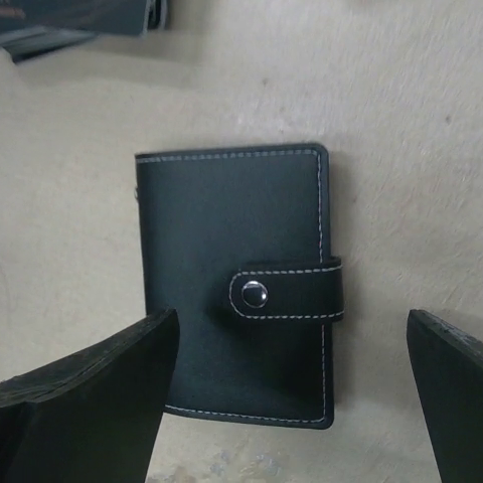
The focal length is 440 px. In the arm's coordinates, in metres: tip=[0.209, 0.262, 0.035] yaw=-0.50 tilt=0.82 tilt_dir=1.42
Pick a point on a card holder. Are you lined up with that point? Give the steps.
Card holder: at (243, 269)
Where the gripper would land if it went straight down: (296, 321)
Gap right in the picture ≈ -0.020 m
Gap up in the picture ≈ 0.018 m
Picture right, in the arm's axes = (cos(yaw), sin(yaw)) = (cos(-0.50), sin(-0.50)) = (0.878, -0.479)
Picture up, in the arm's axes = (-sin(yaw), cos(yaw)) = (0.479, 0.878)
Move = gap right · picture right + gap up · picture up = -0.020 · (0.878, -0.479) + 0.018 · (0.479, 0.878) = (-0.009, 0.025) m
Goal = tip + move = (0.209, 0.262) + (-0.009, 0.025) = (0.200, 0.287) m
Distance to move = √((-0.009)² + 0.025²) = 0.027 m
Lined up (within 0.02 m)? 0.027 ≥ 0.02, so no
